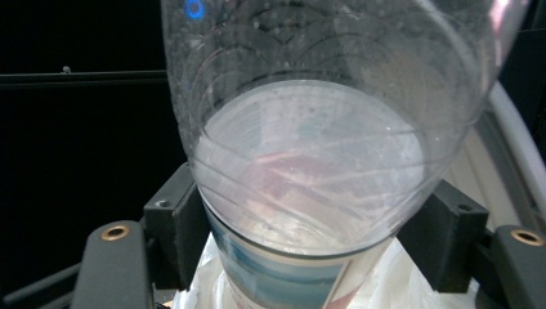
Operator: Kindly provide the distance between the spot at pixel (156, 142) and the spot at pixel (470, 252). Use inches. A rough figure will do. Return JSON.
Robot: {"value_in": 34}
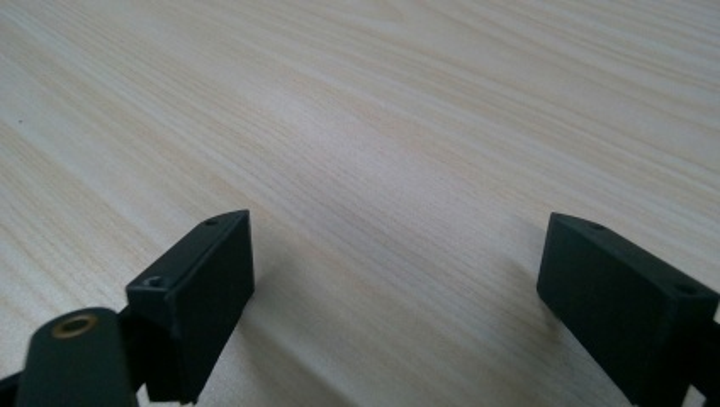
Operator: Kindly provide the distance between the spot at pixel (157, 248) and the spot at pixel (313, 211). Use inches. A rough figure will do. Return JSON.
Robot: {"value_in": 2}
